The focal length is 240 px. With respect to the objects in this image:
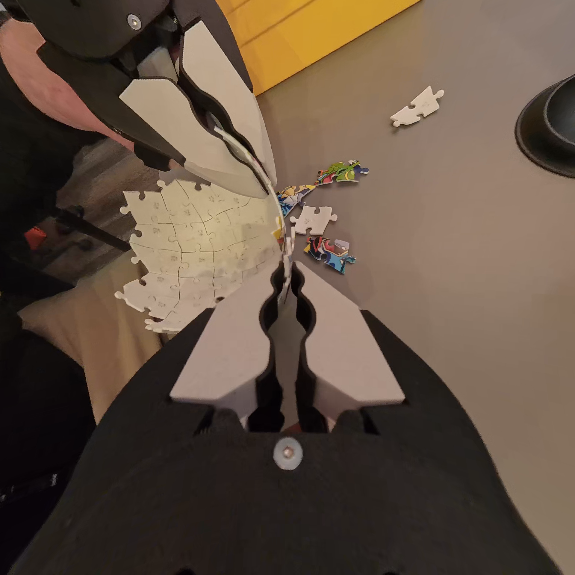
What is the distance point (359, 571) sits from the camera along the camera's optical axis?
0.120ft

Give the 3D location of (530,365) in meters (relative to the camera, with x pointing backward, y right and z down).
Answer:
(-0.135, 0.136, 0.044)

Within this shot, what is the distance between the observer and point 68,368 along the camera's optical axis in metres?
0.243

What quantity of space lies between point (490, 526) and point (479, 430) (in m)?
0.124

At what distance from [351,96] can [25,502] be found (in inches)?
16.54

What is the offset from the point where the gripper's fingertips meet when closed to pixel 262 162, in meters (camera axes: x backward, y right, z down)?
(-0.007, -0.017, -0.068)

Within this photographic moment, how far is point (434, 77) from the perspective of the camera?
216 mm

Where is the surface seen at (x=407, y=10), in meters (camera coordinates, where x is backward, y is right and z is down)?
(-0.253, 0.126, -0.291)

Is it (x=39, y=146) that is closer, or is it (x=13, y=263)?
(x=39, y=146)

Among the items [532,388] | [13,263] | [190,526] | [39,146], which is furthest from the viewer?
[13,263]

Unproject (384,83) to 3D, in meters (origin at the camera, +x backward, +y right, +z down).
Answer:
(-0.234, 0.094, -0.197)

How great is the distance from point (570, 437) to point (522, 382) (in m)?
0.029

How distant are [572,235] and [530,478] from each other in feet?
0.459

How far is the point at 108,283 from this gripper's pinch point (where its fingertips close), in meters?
0.252

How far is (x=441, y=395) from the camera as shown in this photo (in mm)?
65

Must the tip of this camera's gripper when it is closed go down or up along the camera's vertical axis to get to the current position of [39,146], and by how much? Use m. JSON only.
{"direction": "up", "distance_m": 0.102}

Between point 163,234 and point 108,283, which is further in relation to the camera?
point 108,283

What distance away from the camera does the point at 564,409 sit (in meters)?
0.125

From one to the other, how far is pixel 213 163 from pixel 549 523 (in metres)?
0.257

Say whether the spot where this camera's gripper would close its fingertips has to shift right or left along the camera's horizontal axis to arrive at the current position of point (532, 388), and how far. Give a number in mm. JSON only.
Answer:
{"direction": "right", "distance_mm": 133}

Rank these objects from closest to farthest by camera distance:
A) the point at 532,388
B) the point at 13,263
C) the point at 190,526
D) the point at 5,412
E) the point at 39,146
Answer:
the point at 190,526
the point at 532,388
the point at 5,412
the point at 39,146
the point at 13,263

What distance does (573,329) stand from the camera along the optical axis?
0.437ft

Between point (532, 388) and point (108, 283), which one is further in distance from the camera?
point (108, 283)

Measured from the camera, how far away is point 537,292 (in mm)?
144

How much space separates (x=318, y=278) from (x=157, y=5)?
0.526 ft

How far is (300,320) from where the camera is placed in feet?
0.366

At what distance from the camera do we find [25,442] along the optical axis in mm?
177
